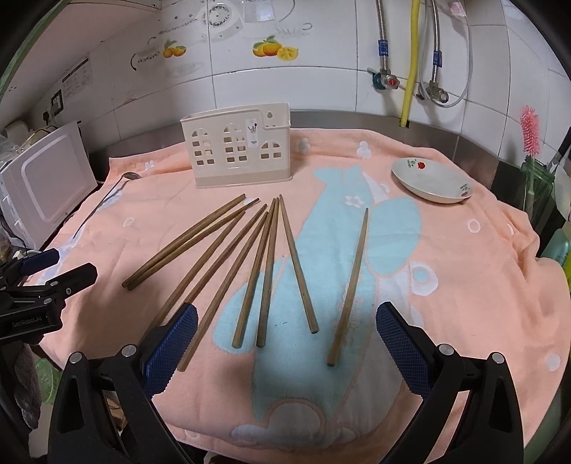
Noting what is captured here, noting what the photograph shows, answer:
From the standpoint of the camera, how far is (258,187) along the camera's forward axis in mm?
389

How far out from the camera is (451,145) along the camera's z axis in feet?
1.37

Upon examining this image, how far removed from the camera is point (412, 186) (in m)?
0.33

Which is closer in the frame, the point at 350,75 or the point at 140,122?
the point at 350,75

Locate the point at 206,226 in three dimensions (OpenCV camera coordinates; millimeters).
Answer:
(-115, -25, 310)

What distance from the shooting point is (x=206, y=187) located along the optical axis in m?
0.40

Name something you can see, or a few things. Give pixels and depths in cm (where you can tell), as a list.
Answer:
- slotted metal spoon (132, 176): 43.9 cm
- peach towel (446, 286): 20.4 cm
- white microwave (43, 189)
- beige utensil holder (237, 154): 35.8 cm
- small white dish (432, 182): 38.1 cm

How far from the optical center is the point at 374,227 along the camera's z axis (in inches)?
11.48

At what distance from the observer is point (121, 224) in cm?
32.6

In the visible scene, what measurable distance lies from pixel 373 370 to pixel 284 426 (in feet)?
0.28

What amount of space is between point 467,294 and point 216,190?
16.99 inches

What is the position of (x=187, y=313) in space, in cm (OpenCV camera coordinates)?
(-4.6, 3.4, 9.3)

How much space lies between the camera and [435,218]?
0.980ft

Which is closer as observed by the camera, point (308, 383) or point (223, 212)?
point (308, 383)

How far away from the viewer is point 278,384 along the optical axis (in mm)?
151

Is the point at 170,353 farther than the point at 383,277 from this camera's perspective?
No

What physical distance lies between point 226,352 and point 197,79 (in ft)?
1.80

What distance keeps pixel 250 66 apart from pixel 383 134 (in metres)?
0.34
